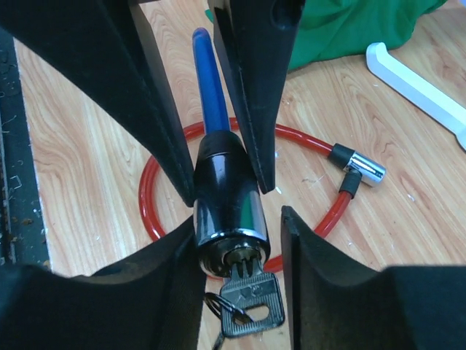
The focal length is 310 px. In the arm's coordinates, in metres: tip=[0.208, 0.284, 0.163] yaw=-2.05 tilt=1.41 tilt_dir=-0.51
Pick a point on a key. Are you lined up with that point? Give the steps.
Key: at (250, 291)
Where the gripper would land if lowered straight down: (247, 214)
Gap right in the image ~ -0.006 m
Gap up in the image ~ -0.043 m
Image right, in the arm's axes = (cos(yaw), sin(yaw)) = (cos(-2.05), sin(-2.05)) = (-0.461, -0.887)
Image up, in the arm's axes = (-sin(yaw), cos(yaw)) = (0.887, -0.461)
Move = gap right * image right + gap up * image up = -0.006 * (-0.461, -0.887) + (-0.043) * (0.887, -0.461) = (-0.035, 0.025) m
Target = tip + move = (0.208, 0.284) + (-0.035, 0.025) = (0.173, 0.309) m
Distance to move = sqrt((-0.035)**2 + 0.025**2) = 0.043 m
Lined up (within 0.02 m)? 0.043 >= 0.02, so no
